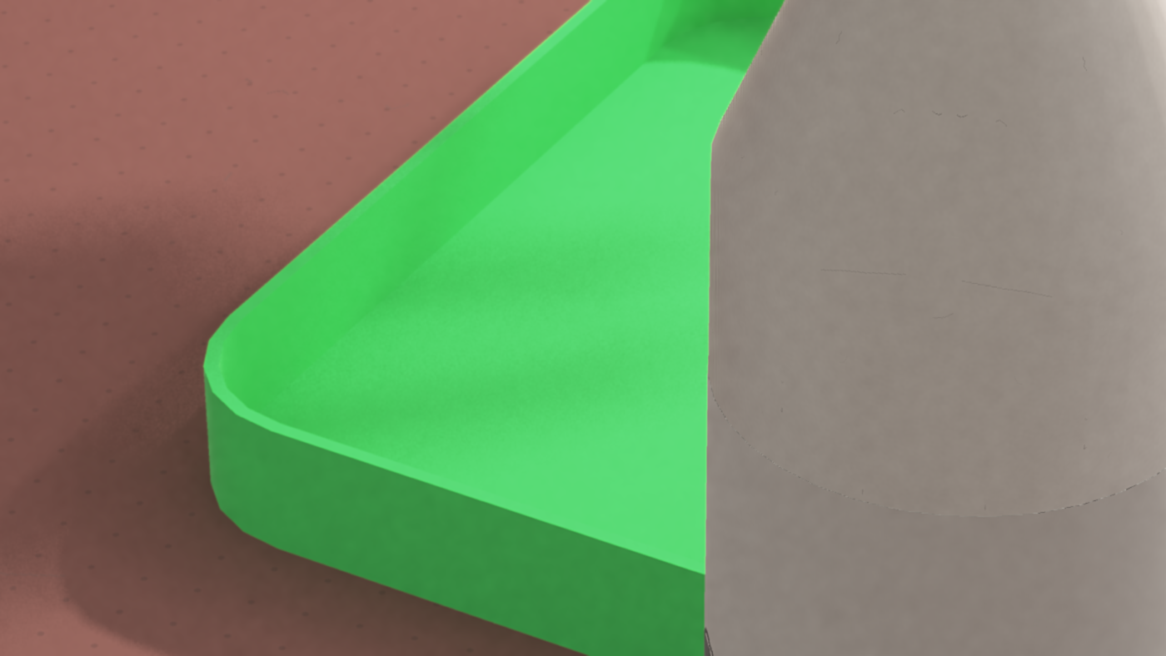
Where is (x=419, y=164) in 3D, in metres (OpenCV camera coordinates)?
(-0.035, -0.035, 0.953)

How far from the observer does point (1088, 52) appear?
616mm

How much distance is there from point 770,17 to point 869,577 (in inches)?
16.57

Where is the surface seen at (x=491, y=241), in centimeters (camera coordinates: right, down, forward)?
(-2.0, -1.9, 97.4)

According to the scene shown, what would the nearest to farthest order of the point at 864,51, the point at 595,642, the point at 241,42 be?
the point at 864,51 < the point at 595,642 < the point at 241,42

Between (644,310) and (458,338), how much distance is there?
0.040m

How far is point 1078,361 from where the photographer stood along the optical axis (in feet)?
2.055

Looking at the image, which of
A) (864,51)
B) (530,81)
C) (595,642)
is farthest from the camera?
(530,81)

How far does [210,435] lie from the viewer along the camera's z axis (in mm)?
895

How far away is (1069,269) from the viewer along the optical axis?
24.37 inches

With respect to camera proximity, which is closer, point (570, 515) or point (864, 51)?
point (864, 51)

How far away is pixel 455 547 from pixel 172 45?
0.758ft

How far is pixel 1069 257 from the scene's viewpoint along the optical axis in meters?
0.619

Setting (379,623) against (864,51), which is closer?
(864,51)

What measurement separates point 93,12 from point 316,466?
230 millimetres

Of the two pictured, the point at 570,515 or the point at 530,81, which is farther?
the point at 530,81

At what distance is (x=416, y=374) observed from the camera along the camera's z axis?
0.931 meters

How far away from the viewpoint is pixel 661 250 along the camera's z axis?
97.1cm

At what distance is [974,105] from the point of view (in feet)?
2.013

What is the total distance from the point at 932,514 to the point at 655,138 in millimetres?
379

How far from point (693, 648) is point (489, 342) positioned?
4.78 inches

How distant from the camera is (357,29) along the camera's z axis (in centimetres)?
105.8

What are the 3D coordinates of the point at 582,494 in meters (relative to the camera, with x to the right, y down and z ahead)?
(0.000, 0.033, 0.896)
